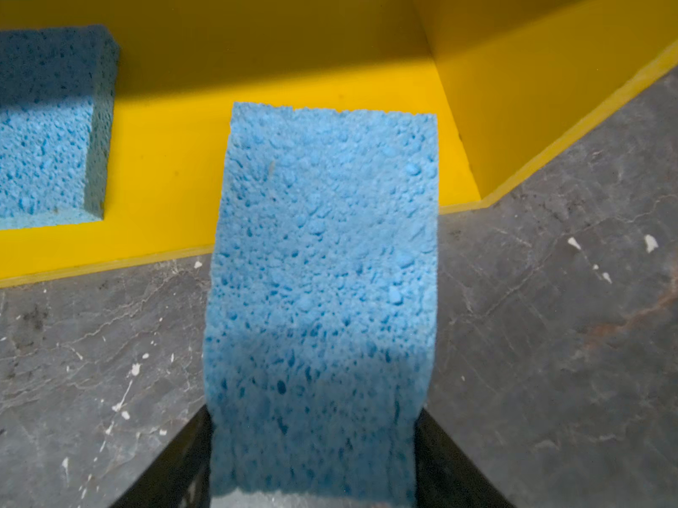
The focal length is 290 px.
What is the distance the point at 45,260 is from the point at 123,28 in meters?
0.152

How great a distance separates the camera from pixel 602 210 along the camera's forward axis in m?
0.193

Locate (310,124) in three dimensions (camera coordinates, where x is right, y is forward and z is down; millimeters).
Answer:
(-10, 96, -41)

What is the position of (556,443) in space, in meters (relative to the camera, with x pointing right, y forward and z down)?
(0.110, 0.154, 0.090)

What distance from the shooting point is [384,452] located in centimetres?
7.4

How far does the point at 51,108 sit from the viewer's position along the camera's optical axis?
146mm

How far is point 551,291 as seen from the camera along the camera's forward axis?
176mm

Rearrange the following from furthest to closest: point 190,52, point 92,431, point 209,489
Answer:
point 190,52
point 92,431
point 209,489

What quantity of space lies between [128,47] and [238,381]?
22.1cm

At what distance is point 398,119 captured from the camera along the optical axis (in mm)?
104

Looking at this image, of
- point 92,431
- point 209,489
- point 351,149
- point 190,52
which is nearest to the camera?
point 209,489

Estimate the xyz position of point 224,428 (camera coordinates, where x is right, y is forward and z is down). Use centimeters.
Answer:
(-3.0, 7.3, 4.3)

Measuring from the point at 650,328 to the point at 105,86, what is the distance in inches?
13.45

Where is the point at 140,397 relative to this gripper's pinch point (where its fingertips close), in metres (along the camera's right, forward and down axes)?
(-0.095, 0.043, 0.018)

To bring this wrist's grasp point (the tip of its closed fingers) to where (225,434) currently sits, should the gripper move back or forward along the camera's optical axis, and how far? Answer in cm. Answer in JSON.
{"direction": "back", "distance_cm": 2.2}

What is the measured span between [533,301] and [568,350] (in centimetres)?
2.9

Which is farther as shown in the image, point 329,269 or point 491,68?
point 491,68

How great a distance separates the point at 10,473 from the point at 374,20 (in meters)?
0.319

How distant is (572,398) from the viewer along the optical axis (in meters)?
0.161

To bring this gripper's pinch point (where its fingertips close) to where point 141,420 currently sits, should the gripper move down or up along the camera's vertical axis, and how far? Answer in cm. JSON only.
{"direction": "down", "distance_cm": 2.7}

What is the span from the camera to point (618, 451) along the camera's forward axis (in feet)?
0.513

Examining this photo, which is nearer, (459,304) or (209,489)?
(209,489)

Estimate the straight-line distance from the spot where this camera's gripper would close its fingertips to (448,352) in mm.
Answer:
93

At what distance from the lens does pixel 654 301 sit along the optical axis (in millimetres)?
180

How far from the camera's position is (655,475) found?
15.5 cm

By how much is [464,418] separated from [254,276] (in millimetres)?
135
